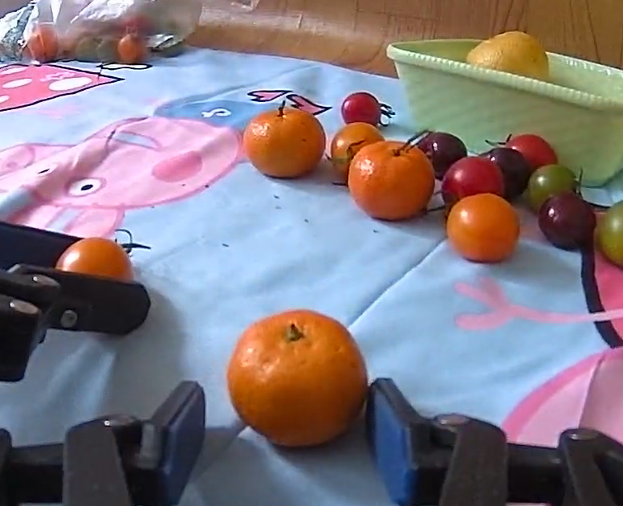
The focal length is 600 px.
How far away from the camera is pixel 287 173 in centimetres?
30.6

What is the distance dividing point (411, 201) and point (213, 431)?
14.1cm

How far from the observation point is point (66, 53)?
59.2 cm

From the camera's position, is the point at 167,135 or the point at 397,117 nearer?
the point at 167,135

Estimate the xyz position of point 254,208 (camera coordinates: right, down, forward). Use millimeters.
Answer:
(-26, -21, 279)

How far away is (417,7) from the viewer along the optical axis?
534 millimetres

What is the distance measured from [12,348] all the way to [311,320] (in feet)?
0.24

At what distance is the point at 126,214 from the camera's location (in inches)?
10.88

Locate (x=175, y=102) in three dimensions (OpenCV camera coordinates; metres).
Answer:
(-0.101, -0.113, 0.429)

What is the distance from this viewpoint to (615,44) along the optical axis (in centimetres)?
43.8

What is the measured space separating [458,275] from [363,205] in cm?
6.0

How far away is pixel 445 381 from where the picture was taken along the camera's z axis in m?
0.18

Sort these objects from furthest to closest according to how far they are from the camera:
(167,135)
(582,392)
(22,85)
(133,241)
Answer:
1. (22,85)
2. (167,135)
3. (133,241)
4. (582,392)

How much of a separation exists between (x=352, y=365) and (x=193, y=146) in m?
0.24

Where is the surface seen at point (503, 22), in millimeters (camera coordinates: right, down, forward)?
(174, -206, 492)

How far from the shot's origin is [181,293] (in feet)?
0.72

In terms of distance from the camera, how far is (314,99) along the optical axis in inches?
17.44

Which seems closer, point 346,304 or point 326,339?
point 326,339

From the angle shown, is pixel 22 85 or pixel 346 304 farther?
pixel 22 85

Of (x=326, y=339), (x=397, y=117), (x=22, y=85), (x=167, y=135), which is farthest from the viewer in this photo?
(x=22, y=85)

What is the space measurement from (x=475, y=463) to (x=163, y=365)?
12.5 centimetres

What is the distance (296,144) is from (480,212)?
0.349ft

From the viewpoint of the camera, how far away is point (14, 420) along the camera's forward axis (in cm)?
16.2
